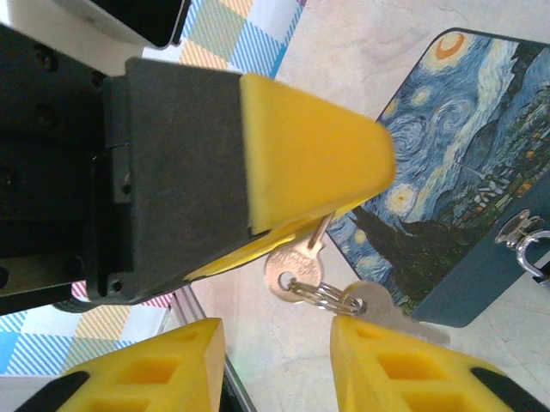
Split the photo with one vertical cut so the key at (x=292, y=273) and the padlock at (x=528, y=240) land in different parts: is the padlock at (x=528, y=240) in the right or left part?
right
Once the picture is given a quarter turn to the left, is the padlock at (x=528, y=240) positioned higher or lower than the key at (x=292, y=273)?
higher
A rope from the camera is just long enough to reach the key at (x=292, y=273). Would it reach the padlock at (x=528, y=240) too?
no
